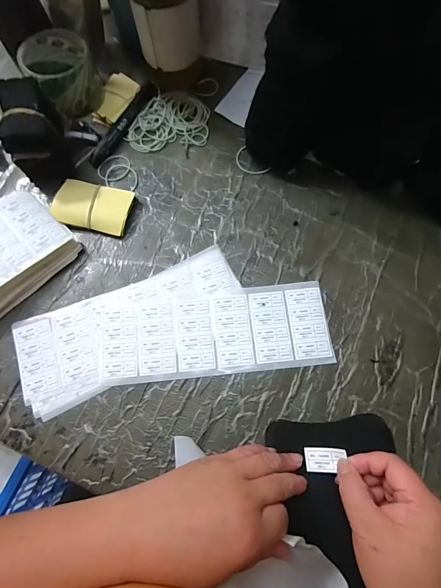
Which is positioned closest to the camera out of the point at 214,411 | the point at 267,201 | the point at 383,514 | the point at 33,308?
the point at 383,514

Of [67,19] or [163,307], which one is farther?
[67,19]

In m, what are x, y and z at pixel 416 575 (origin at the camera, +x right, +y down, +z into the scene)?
(0.131, 0.189, 0.220)

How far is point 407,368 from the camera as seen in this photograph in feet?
1.167

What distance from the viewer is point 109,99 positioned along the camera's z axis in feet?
1.491

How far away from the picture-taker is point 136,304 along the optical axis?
38.3cm

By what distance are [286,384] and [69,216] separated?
32.7cm

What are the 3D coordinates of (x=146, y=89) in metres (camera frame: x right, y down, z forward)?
(-0.104, -0.288, 0.462)

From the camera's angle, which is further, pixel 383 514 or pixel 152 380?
pixel 152 380

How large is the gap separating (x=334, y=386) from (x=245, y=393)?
0.096m

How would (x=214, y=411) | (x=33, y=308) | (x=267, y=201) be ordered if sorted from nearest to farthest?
(x=214, y=411)
(x=33, y=308)
(x=267, y=201)

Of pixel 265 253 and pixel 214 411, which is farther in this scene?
pixel 265 253

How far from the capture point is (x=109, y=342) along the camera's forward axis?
37.0 cm

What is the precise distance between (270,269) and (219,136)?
0.670ft

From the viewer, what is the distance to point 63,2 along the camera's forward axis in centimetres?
42.1

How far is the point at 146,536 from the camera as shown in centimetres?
22.2

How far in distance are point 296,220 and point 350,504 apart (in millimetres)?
301

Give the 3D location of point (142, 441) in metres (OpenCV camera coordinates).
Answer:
(-0.080, 0.151, 0.338)

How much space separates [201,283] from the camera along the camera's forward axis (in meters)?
0.388

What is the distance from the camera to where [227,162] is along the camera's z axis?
1.445ft

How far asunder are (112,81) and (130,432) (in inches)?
18.14

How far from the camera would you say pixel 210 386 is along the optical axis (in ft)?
1.166

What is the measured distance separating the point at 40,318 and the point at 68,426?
125 mm
